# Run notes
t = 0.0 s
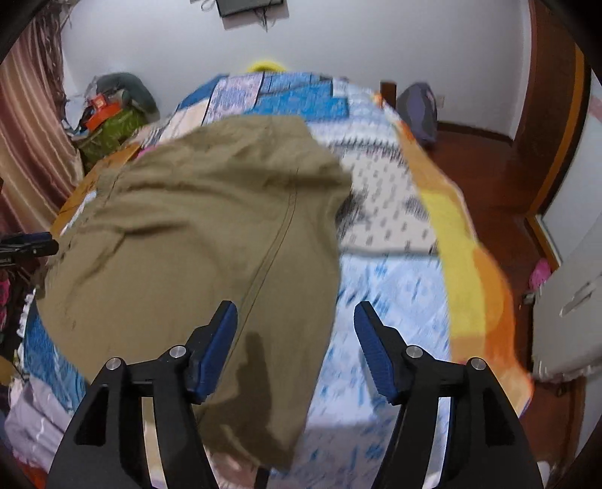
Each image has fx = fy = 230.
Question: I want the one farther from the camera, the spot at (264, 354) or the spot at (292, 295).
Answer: The spot at (292, 295).

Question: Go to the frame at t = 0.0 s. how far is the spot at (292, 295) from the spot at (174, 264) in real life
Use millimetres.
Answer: 103 millimeters.

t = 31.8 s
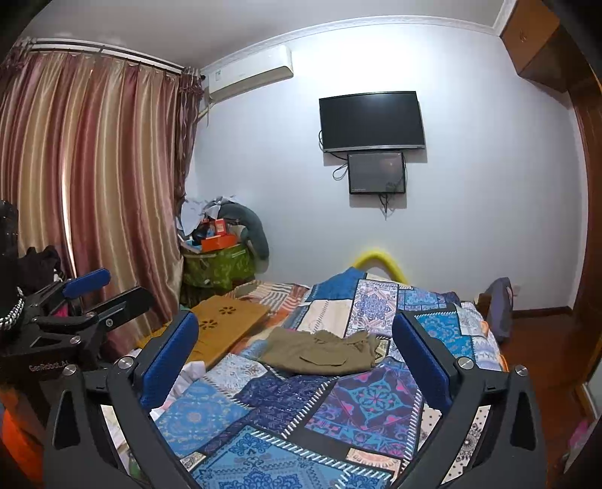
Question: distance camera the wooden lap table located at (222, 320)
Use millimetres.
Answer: 904 millimeters.

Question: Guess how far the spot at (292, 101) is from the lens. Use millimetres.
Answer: 1639 millimeters.

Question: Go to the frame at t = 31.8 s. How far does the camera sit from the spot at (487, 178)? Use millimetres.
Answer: 1176 millimeters.

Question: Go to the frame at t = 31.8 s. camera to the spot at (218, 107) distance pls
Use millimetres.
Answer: 1933 millimeters.

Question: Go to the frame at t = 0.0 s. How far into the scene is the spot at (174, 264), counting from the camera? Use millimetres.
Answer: 181 millimeters.

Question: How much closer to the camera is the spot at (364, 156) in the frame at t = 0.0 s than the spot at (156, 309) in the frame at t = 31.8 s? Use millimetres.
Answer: 1234 millimeters.

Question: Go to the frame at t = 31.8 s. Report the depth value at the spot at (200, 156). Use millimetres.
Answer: 2118 millimeters.

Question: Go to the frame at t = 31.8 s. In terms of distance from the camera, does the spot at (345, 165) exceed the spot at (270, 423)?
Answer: Yes.

